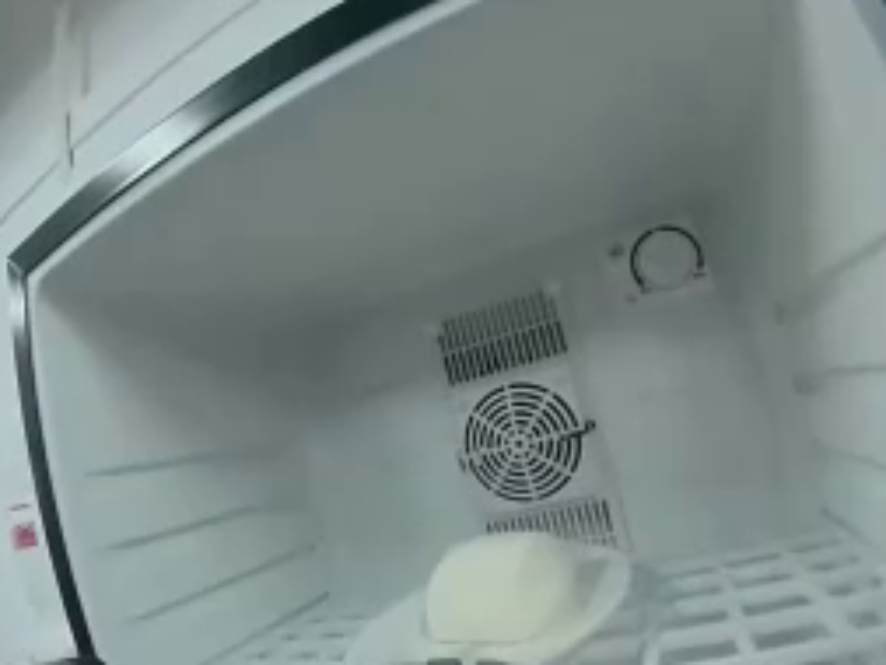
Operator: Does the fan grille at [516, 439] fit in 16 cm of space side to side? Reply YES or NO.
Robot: YES
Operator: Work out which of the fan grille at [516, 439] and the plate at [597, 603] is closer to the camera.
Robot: the plate
